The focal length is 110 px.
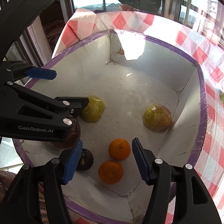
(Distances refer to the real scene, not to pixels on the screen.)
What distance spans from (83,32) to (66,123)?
21.8 centimetres

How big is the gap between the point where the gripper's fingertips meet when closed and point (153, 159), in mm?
64

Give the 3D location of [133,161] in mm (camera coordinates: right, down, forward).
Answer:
(42, 93, 181)

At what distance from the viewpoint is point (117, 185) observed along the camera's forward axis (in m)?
0.159

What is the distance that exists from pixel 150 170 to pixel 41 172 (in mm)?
84

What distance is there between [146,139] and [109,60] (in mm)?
259

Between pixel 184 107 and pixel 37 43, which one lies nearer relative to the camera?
pixel 184 107

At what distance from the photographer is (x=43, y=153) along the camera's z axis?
13.2 centimetres

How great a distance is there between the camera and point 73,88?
25.2 centimetres

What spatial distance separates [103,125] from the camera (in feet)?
0.725

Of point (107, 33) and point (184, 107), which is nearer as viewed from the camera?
point (184, 107)

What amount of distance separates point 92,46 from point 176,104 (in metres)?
0.257

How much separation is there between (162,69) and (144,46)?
7.8 cm

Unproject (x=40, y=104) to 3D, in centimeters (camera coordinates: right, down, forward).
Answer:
(-6.0, -0.7, 7.5)

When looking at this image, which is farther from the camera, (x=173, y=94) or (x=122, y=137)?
(x=173, y=94)

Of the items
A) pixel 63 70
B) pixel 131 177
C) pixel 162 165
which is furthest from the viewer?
pixel 63 70

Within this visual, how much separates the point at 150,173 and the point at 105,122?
0.547ft

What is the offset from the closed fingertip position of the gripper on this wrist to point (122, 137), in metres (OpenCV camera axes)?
(0.027, 0.010, 0.078)

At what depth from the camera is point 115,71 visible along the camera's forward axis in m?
0.302

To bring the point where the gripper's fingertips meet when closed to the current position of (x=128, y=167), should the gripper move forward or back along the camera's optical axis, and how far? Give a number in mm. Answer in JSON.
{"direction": "forward", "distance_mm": 48}

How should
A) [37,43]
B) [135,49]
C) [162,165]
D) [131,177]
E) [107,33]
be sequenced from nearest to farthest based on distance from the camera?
1. [162,165]
2. [131,177]
3. [107,33]
4. [135,49]
5. [37,43]

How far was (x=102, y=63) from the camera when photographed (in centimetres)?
29.6

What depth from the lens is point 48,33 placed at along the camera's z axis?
1.119 metres

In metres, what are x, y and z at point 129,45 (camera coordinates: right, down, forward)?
(0.049, -0.183, 0.246)

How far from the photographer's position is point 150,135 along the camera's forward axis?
205 millimetres

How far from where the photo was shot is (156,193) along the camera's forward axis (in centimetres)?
4.4

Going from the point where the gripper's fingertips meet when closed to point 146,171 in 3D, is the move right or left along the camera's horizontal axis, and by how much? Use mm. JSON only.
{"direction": "right", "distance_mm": 31}
